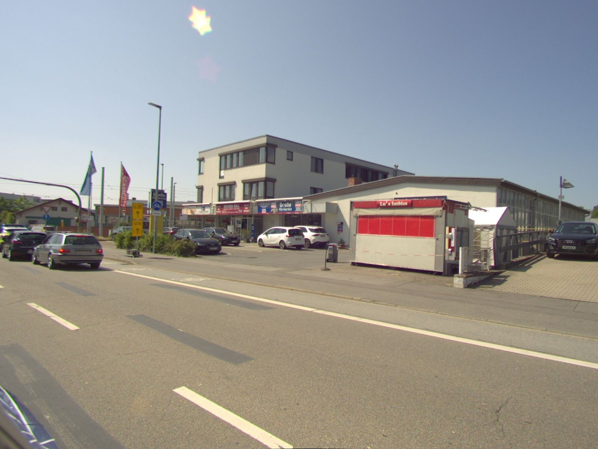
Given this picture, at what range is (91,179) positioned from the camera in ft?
109

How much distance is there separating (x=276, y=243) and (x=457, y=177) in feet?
44.7

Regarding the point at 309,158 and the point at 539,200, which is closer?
the point at 539,200

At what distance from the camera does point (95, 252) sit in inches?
595

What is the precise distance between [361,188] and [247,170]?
15.5 metres

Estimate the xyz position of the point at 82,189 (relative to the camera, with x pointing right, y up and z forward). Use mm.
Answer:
(-18850, 2923, 33215)

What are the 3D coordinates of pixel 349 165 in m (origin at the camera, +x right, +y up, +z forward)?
(6.44, 7.32, 47.19)

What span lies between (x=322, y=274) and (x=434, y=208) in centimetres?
483

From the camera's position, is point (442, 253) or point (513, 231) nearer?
point (442, 253)

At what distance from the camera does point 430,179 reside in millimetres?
24837

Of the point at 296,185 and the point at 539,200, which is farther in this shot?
the point at 296,185

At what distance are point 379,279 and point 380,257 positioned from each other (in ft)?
9.68

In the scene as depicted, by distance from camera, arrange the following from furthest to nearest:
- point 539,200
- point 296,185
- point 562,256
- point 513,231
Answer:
point 296,185 → point 539,200 → point 513,231 → point 562,256

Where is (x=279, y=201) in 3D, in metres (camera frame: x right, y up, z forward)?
(-1.66, 1.94, 32.16)

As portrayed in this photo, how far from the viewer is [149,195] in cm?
2735

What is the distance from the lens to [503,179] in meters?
21.4

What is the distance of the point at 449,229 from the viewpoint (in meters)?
11.3

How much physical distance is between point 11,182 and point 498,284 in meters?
46.5

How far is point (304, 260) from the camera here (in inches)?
805

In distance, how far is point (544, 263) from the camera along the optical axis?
47.1 ft

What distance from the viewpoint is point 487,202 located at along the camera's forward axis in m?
22.2

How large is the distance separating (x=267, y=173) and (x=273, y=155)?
13.4ft

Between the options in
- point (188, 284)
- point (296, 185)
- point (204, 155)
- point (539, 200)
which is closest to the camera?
point (188, 284)
